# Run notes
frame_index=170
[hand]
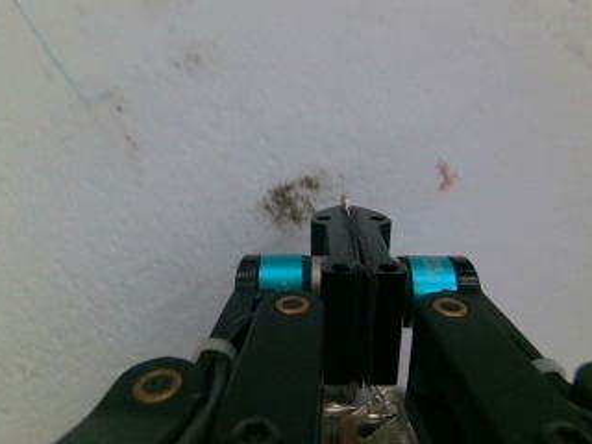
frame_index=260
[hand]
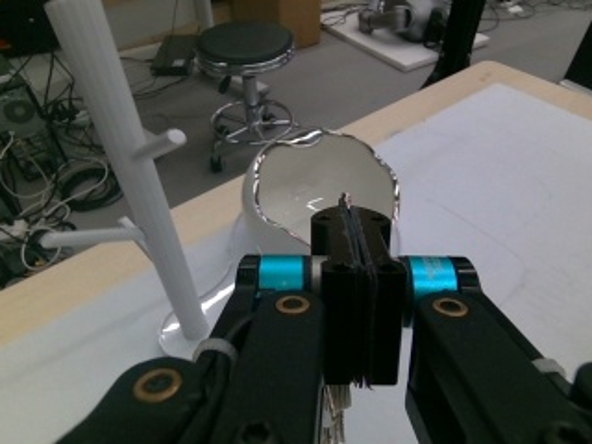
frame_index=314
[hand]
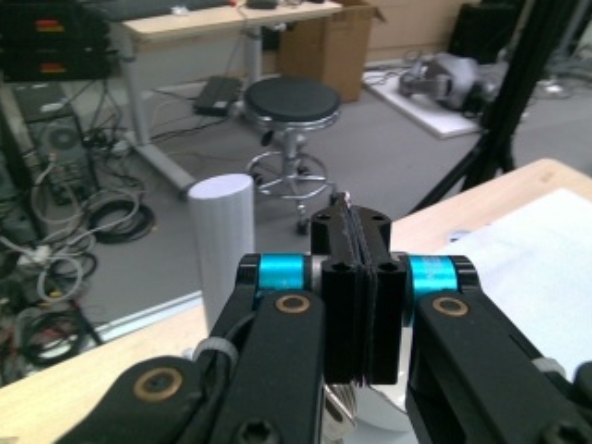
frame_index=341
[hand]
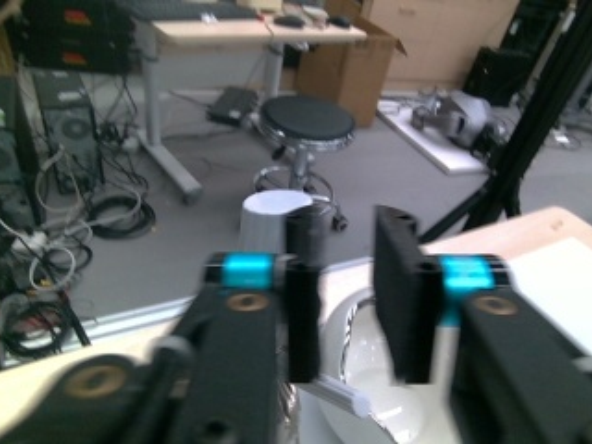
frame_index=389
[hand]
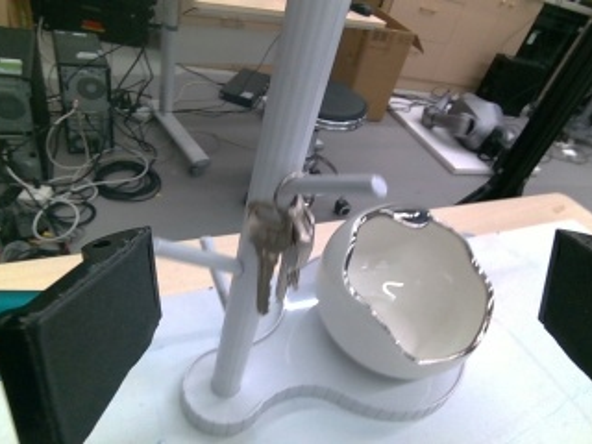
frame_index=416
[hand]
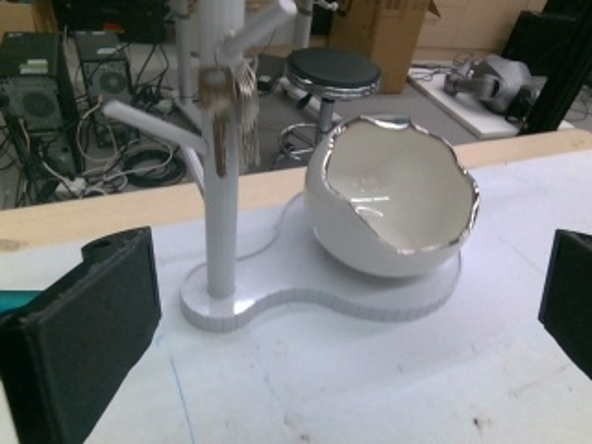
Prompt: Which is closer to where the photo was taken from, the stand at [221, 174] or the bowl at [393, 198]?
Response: stand

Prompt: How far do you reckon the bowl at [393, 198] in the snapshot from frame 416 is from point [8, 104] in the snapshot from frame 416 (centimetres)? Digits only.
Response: 134

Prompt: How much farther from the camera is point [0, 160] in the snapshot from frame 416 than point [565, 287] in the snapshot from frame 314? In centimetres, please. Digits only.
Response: 101

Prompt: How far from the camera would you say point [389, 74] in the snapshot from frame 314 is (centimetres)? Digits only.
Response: 272

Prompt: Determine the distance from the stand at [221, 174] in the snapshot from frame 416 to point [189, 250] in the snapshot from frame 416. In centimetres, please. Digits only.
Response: 16

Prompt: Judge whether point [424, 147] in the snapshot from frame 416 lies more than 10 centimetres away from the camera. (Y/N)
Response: Y.

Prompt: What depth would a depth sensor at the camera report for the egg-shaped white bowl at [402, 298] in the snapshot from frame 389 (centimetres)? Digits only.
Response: 35

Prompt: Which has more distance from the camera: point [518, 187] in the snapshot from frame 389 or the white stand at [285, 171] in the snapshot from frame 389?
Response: point [518, 187] in the snapshot from frame 389

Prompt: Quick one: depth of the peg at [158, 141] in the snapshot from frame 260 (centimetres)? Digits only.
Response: 17

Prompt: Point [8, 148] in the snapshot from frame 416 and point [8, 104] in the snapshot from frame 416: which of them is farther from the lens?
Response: point [8, 148] in the snapshot from frame 416

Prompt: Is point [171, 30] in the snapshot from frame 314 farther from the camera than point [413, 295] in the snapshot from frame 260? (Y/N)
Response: Y.

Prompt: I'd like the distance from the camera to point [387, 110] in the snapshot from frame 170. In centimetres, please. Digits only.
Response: 15

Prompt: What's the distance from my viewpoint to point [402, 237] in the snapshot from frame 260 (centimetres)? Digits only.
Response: 41

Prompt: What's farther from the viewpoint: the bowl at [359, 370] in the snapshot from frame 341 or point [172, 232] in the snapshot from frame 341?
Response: point [172, 232] in the snapshot from frame 341

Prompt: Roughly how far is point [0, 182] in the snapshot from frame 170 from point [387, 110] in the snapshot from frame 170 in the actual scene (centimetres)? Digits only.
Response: 14

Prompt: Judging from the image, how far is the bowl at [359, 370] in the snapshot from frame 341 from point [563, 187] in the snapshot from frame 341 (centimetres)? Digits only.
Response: 245

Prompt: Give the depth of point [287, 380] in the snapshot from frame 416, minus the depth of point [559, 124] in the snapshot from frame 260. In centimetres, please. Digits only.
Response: -30

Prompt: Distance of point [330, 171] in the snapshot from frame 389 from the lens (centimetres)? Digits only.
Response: 182

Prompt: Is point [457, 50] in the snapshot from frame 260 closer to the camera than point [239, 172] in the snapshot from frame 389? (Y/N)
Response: Y.

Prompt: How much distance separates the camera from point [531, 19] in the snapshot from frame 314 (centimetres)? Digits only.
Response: 118

